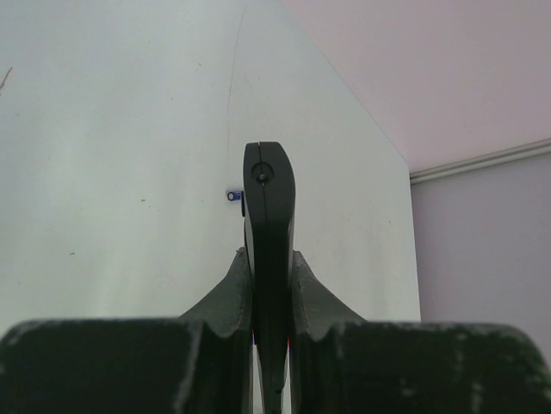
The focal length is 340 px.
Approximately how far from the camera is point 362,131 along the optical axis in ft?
2.41

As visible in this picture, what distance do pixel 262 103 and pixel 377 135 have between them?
16.89 inches

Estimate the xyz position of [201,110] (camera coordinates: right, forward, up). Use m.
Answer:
(-0.083, 0.363, 0.107)

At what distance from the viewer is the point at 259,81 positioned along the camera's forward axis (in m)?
0.46

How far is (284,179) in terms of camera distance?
8.5cm

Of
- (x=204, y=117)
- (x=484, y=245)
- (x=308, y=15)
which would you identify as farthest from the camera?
(x=484, y=245)

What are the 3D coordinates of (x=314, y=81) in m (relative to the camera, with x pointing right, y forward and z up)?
(0.064, 0.595, 0.227)

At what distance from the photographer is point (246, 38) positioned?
0.46 m

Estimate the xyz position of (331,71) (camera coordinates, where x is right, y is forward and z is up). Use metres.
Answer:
(0.103, 0.658, 0.272)

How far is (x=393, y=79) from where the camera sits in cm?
67.6

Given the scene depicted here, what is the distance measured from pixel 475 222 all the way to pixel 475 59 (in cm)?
42.5

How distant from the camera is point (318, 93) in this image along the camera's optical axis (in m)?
0.60

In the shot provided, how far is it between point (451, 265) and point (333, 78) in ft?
1.86

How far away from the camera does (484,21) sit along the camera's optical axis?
54.9 cm

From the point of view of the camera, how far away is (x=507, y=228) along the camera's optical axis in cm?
81.8

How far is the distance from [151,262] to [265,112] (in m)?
0.27

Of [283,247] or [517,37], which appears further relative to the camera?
[517,37]

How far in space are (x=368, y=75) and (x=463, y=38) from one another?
17.2 cm

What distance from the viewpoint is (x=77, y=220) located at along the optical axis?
9.49 inches

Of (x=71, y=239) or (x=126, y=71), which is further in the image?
(x=126, y=71)

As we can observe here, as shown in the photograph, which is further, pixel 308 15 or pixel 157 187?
pixel 308 15

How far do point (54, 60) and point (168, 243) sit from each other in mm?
165

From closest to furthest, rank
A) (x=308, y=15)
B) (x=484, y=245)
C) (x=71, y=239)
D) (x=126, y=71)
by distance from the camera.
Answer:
(x=71, y=239), (x=126, y=71), (x=308, y=15), (x=484, y=245)
